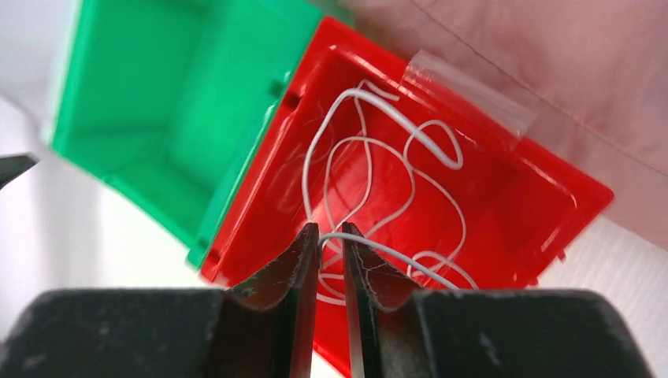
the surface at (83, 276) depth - 348 millimeters.
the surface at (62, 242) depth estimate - 348 millimeters.
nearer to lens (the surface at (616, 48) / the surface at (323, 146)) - The surface at (616, 48).
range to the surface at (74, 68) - 180 millimeters.
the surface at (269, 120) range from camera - 146 millimeters.
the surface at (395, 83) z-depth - 124 millimeters.
